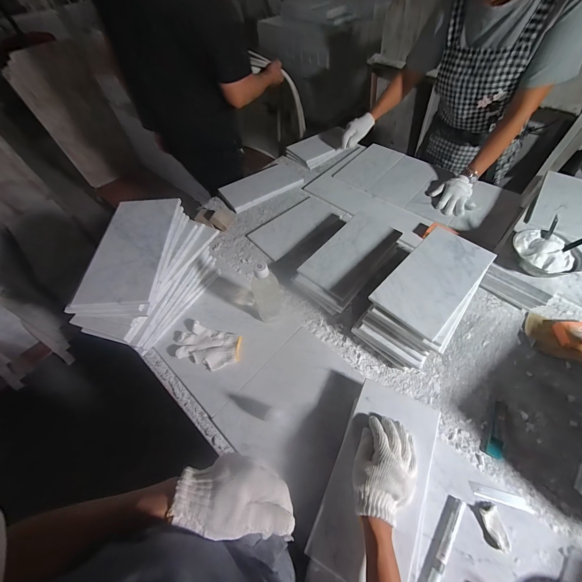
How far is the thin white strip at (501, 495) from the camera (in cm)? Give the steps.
Opposite edges: (471, 489), (533, 510)
Physical size ≈ 12.1 cm
Size in the image = √((533 − 471)² + (510 − 489)²) = 65 px
Focal length ≈ 260 px
Distance from the camera = focal length × physical size ÷ size in the image = 260 × 12.1 ÷ 65 = 48.4 cm
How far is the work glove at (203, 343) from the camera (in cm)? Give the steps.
Opposite edges: (176, 338), (238, 360)
Physical size ≈ 16.5 cm
Size in the image = √((238 − 176)² + (360 − 338)²) = 66 px
Distance from the camera = focal length × physical size ÷ size in the image = 260 × 16.5 ÷ 66 = 65.0 cm
